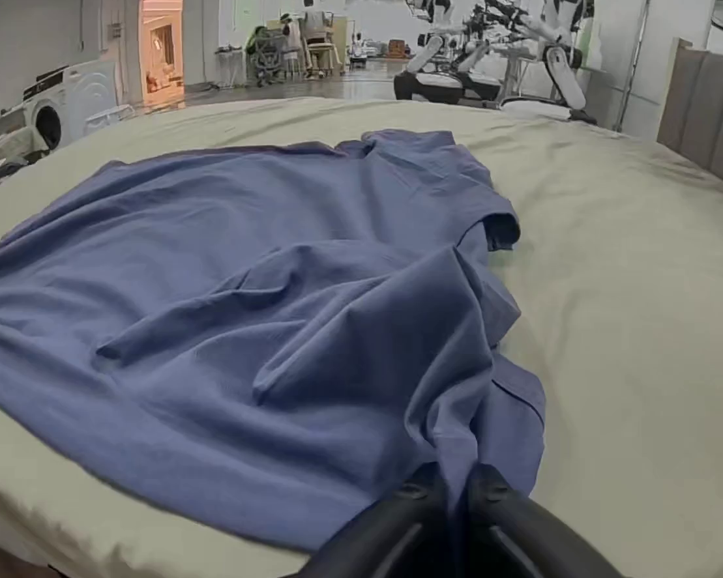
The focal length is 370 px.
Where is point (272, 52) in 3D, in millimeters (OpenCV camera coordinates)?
(-1770, -4092, 5685)

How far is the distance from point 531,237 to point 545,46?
2622 mm

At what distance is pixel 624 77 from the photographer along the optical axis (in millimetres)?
2489

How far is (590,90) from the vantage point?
124.41 inches

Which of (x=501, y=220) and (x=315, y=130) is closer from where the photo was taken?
(x=501, y=220)

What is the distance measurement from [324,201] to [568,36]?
2.548 metres

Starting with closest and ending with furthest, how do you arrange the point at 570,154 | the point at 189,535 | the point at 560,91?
the point at 189,535 < the point at 570,154 < the point at 560,91

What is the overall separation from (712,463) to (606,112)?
158.39 inches

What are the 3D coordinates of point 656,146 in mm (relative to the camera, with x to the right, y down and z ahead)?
(838, -452, 801)

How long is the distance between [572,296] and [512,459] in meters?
0.152

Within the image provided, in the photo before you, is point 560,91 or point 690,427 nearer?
point 690,427

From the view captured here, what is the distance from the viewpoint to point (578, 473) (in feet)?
0.415

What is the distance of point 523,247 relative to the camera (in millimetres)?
281

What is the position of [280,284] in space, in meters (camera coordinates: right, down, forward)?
(-0.047, -0.003, 0.213)

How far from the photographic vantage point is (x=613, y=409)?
150 millimetres

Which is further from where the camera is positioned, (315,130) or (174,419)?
(315,130)

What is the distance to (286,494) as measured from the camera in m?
0.120

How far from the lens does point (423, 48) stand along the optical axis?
11.307ft

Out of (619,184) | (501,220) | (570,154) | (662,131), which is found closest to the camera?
(501,220)

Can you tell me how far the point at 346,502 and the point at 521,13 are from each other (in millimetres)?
2681

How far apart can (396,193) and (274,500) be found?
11.06 inches

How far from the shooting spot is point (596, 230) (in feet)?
1.024

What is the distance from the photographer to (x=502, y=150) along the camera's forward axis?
533mm
